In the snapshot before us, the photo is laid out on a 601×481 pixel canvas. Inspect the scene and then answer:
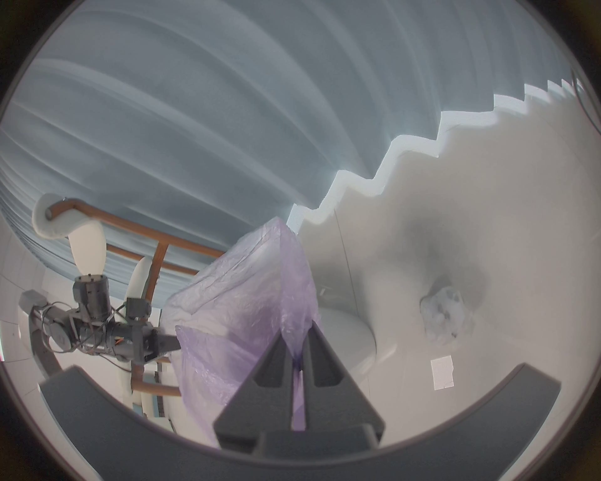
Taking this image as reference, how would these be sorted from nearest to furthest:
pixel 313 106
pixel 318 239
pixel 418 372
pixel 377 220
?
pixel 418 372 < pixel 313 106 < pixel 377 220 < pixel 318 239

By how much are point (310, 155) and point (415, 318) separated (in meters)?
0.462

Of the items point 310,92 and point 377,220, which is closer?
point 310,92

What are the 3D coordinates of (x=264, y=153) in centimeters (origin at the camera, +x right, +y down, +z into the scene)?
(-9.0, -22.1, 37.4)

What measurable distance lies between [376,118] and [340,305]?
1.536 feet

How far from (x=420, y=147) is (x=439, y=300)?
41.5cm

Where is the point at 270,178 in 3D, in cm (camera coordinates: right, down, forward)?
(-8.5, -17.7, 44.0)

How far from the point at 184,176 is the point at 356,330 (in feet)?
1.862

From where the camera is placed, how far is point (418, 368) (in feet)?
0.705

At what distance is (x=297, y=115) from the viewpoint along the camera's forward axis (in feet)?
1.002

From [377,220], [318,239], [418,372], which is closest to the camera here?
[418,372]

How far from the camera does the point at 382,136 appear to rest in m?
0.357

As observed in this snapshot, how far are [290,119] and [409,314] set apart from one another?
1.634 ft

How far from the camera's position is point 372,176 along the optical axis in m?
0.434

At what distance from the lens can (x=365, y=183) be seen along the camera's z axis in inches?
17.57

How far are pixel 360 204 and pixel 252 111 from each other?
1.183 feet

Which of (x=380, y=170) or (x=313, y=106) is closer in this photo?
(x=313, y=106)

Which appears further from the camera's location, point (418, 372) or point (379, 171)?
point (379, 171)

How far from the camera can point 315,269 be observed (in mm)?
454

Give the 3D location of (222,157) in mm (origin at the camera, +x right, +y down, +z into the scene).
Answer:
(-200, -215, 364)

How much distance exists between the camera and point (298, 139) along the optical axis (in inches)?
14.29

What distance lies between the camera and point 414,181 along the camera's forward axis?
35.0cm

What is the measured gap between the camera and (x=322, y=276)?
0.429 metres
